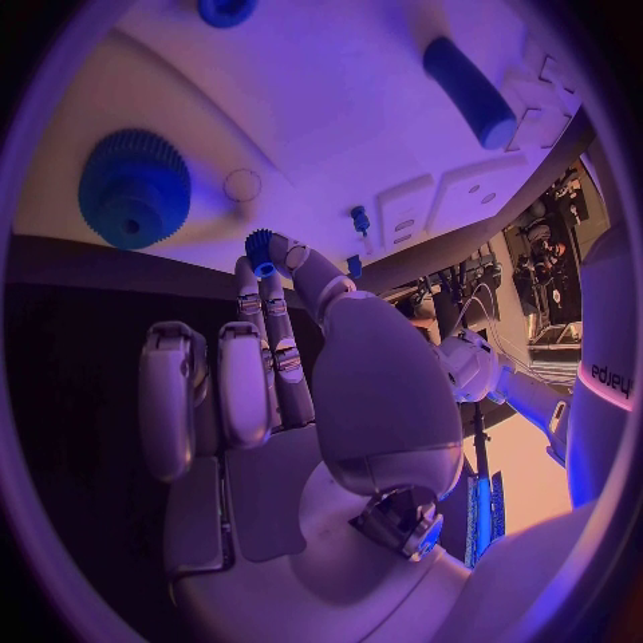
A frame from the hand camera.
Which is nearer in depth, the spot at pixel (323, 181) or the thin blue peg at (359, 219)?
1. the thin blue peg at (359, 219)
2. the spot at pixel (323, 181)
2.
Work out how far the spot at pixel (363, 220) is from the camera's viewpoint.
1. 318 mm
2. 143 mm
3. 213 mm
2.
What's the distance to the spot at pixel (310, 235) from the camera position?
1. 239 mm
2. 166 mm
2.
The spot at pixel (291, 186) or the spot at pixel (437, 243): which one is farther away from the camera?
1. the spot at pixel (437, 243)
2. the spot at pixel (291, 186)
1.
